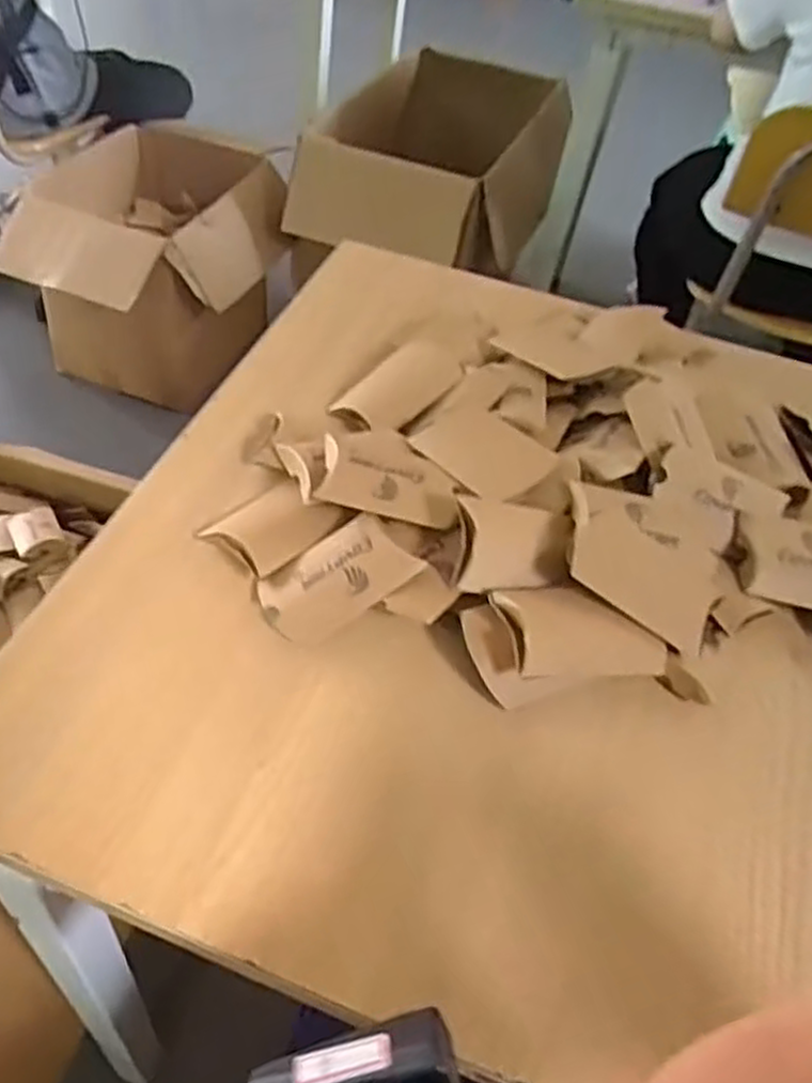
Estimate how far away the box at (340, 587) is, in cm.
46.0
